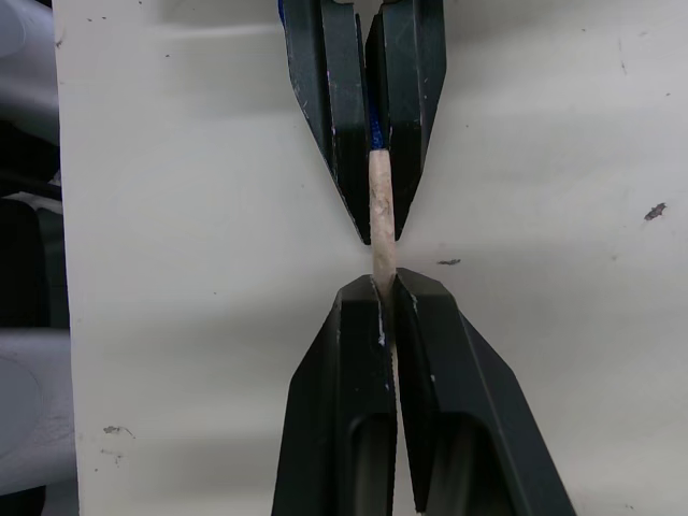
How far are point x=362, y=253 and point x=574, y=241 from each other, in mm? Digits only.
Answer:
57
Can you tell me which is farther away, point x=86, y=161 or point x=310, y=73?
Answer:
point x=86, y=161
Compute the depth of point x=574, y=241 in camera coordinates. I need it in mm. Digits only.
Answer:
111
Estimate depth: point x=248, y=128. I need it in mm. Digits only.
Answer:
116
I need to know: is point x=243, y=99 over 80 millimetres from the camera?
Answer:
Yes
How far away from the viewer does point x=362, y=253 sit, in mm? Digits only.
Answer:
108
Need depth of point x=281, y=132 from the camera. I need it in mm. Digits only.
Answer:
115
